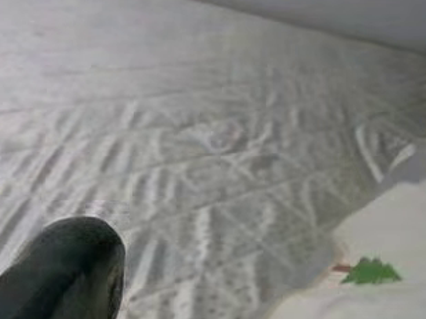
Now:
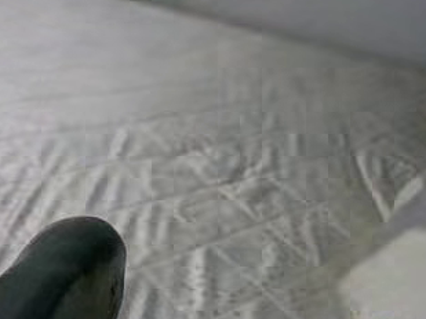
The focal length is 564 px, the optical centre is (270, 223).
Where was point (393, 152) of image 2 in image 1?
[391, 128]
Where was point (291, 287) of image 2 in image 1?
[289, 243]
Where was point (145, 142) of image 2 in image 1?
[154, 115]
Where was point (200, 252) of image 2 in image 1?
[205, 210]
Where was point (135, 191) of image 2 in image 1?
[145, 156]
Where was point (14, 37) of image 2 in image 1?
[30, 19]
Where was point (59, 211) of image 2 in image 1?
[76, 173]
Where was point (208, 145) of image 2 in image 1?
[214, 119]
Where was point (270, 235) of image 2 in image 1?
[271, 198]
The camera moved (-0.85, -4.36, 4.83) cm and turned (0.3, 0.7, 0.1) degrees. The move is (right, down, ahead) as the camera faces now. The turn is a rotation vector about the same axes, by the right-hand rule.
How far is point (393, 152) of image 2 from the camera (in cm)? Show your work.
Same point in image 1: (391, 128)
Lens distortion: small
Without the rotation = (391, 128) rotated by (-0.3, -0.7, -0.1) degrees = (384, 131)
Shift in y = 131 - 152 = -21 px
Pixels from centre = 131 - 223 = -92 px
Depth = (focal length * move down - pixels from centre * move ahead) / shift = (564 * (-4.36) - (-92) * 4.83) / (-21) = (-2459.04 - (-444.36)) / (-21) = -2014.68 / (-21) = 95.9 cm
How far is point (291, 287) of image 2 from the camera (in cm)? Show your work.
Same point in image 1: (289, 243)
Lens distortion: small
Without the rotation = (289, 243) rotated by (-0.3, -0.7, -0.1) degrees = (282, 246)
Shift in y = 246 - 287 = -41 px
Pixels from centre = 246 - 223 = 23 px
Depth = (focal length * move down - pixels from centre * move ahead) / shift = (564 * (-4.36) - 23 * 4.83) / (-41) = (-2459.04 - 111.09) / (-41) = -2570.13 / (-41) = 62.7 cm
